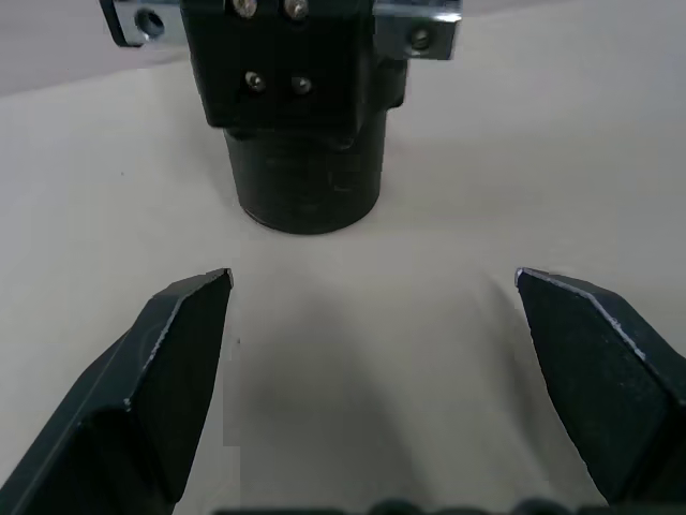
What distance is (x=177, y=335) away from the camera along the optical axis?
0.228ft

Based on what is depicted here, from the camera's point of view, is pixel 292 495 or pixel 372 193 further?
pixel 372 193

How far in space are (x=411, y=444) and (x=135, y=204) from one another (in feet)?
0.385

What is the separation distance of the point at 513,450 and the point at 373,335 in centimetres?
4.1

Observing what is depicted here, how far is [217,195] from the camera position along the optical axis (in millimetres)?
149

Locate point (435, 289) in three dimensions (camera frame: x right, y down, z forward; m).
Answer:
(0.026, 0.009, 0.119)

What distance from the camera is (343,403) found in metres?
0.098

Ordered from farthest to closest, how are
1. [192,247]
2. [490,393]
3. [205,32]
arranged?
[192,247], [490,393], [205,32]

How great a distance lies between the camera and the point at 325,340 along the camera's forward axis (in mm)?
109

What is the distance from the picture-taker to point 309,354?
4.17 inches

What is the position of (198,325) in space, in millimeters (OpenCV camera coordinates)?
(-27, 13, 78)

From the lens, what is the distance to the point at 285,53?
0.255ft

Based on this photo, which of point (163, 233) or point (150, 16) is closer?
point (150, 16)

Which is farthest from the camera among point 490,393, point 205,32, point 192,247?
point 192,247

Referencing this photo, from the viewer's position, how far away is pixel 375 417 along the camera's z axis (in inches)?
3.79

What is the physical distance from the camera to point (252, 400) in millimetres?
97

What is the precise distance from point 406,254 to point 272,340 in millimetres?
48

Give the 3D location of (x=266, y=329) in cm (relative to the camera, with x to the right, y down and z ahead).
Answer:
(-2.0, 1.9, 11.0)

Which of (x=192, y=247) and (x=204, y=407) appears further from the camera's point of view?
(x=192, y=247)

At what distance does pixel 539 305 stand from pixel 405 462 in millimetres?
44

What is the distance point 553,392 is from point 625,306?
0.032m

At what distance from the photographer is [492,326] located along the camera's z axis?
0.364ft

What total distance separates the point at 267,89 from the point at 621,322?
0.075m
